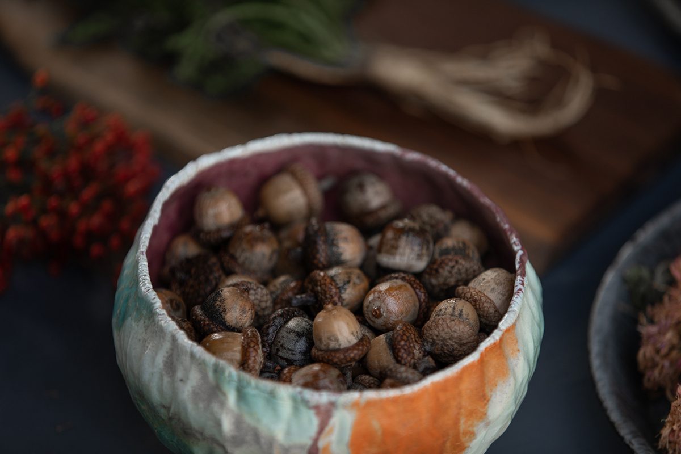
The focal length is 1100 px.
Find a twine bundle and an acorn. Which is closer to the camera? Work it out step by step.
Twine bundle: pixel (469, 83), depth ≈ 58.5 cm
Acorn: pixel (333, 288), depth ≈ 34.3 cm
Comparison: 34.3 < 58.5
Answer: acorn
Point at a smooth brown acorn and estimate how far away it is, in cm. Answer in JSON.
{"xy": [217, 215], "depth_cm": 37.0}
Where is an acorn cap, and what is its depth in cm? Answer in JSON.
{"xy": [452, 331], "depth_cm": 32.6}
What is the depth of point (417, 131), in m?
0.54
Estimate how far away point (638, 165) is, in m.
0.51
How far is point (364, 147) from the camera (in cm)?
38.8
